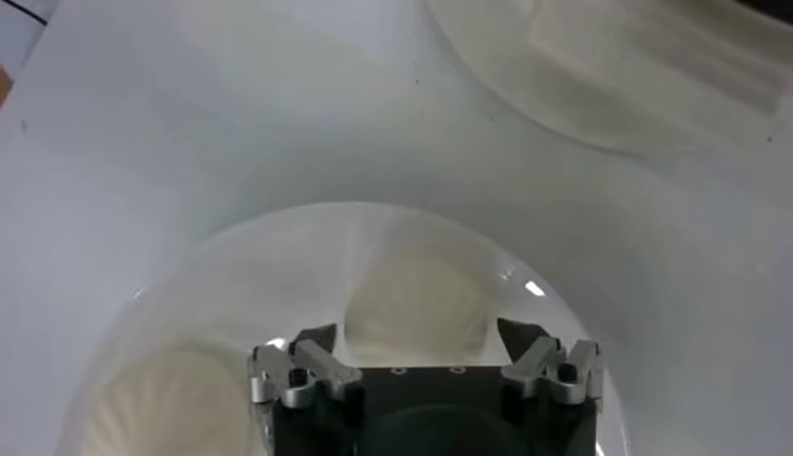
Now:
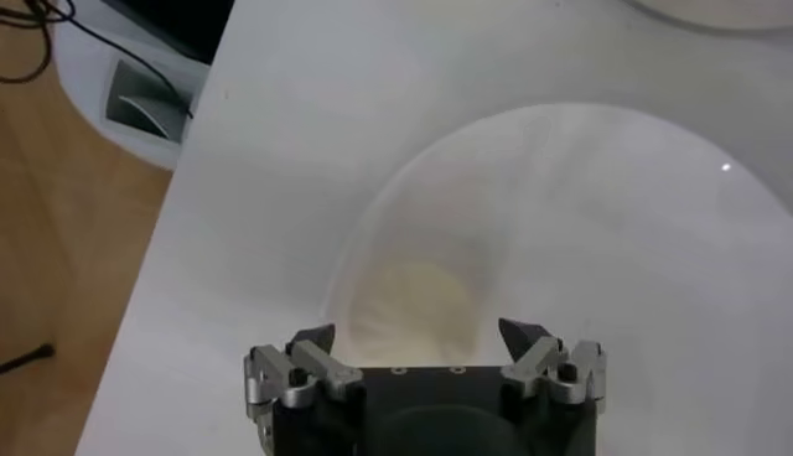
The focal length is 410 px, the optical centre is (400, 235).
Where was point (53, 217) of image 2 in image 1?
out of view
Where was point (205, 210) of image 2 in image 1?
out of view
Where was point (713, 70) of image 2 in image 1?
[571, 181]
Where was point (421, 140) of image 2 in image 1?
[237, 212]
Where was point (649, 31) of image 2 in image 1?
[512, 128]
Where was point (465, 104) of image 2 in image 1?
[292, 178]
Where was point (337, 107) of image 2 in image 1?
[150, 159]
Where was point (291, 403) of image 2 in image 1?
on the gripper
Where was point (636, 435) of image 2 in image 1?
out of view
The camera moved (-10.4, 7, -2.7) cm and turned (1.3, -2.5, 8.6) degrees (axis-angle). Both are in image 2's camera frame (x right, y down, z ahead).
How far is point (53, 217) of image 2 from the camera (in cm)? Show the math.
In image 1: out of view, so can't triangulate
Depth ≈ 104.4 cm
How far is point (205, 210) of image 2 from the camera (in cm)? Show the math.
In image 1: out of view, so can't triangulate
Depth ≈ 27.8 cm
